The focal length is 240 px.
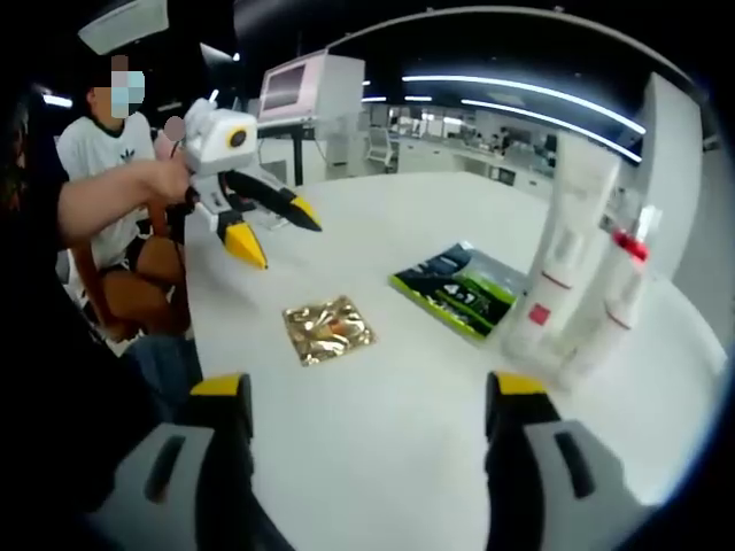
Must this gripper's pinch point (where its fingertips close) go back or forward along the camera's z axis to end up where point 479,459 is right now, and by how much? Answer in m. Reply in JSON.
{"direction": "back", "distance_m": 0.021}

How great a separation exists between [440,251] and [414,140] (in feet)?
10.686

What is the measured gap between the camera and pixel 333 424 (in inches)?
5.18

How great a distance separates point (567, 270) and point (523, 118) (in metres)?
5.209

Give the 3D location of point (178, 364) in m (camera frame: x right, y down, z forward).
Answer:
(-0.297, 0.145, 0.275)

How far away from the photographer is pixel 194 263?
0.884 ft

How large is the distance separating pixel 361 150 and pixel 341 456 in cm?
384.4

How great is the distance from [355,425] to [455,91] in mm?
5437

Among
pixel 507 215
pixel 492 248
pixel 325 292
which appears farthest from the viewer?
pixel 507 215

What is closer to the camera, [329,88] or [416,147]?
[416,147]

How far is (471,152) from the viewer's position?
2675mm

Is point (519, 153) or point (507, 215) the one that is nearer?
point (507, 215)

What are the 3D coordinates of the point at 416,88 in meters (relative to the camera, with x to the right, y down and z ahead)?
(1.039, -3.847, 3.895)

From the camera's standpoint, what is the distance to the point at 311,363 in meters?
0.170

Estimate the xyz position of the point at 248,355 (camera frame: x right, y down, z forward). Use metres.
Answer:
(-0.095, 0.066, 0.169)

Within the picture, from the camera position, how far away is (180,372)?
0.875ft

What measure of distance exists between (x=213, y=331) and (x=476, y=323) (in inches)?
9.54

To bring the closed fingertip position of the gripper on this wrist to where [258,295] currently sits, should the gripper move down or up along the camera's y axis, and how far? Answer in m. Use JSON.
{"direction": "up", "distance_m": 0.032}

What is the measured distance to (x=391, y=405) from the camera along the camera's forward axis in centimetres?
14.5

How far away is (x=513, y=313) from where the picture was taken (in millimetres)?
217

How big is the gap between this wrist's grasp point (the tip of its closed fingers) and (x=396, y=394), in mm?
40

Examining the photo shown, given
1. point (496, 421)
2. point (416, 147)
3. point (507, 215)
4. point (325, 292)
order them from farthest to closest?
point (416, 147)
point (507, 215)
point (325, 292)
point (496, 421)

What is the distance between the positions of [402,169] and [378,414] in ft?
10.200

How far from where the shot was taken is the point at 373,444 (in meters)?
0.121

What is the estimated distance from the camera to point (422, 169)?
105.33 inches

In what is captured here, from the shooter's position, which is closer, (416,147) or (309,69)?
(309,69)

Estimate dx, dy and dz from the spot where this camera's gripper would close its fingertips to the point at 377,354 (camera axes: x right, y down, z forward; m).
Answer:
(-0.003, 0.008, 0.054)
